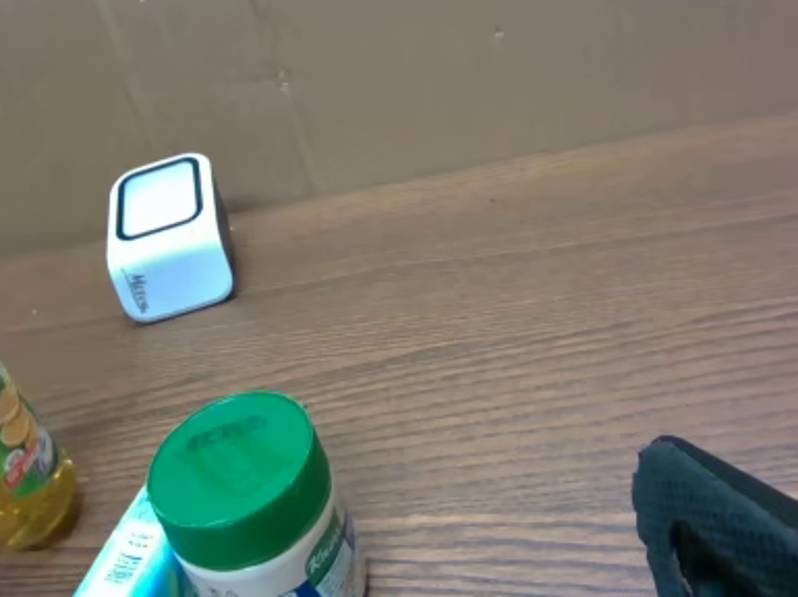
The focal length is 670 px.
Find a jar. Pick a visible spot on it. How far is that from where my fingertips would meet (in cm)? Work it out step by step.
Where the fingertips would meet: at (314, 468), depth: about 9.5 cm
Jar: at (241, 484), depth: about 23.7 cm
Forward = object depth - fingertip depth = 23.7 - 9.5 = 14.2 cm
Right of the fingertips: about -2.6 cm
Down from the fingertips: about 5.8 cm
Straight-line distance = sqrt(forward^2 + right^2 + down^2) = sqrt(14.2^2 + (-2.6)^2 + 5.8^2) = 15.6 cm
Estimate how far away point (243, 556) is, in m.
0.227
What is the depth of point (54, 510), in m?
0.333
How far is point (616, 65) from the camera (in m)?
0.559
